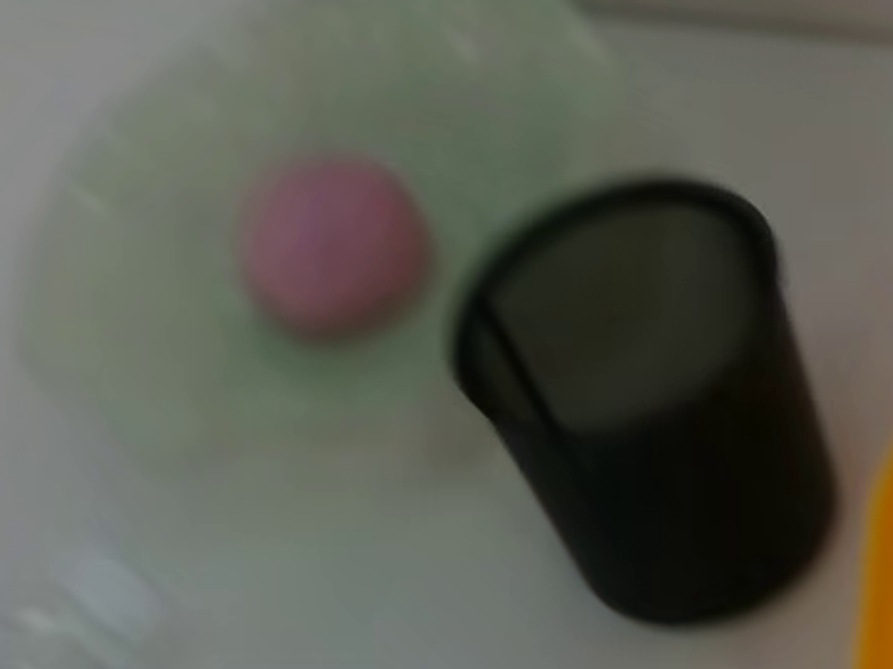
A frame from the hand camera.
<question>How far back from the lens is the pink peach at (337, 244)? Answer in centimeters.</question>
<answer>The camera is 49.3 cm from the pink peach at (337, 244).</answer>
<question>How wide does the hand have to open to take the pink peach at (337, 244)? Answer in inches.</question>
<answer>I'd estimate 2.5 in.</answer>
